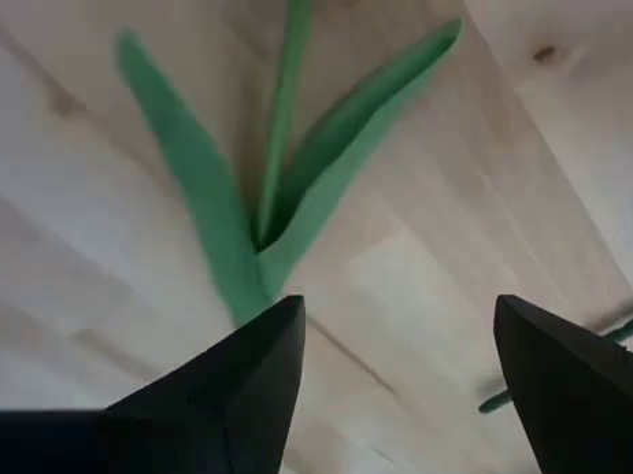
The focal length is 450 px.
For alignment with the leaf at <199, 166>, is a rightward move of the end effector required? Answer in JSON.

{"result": false}

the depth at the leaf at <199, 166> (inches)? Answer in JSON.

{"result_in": 5.0}

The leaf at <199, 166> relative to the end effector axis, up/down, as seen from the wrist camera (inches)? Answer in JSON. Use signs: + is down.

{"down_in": -1.2}

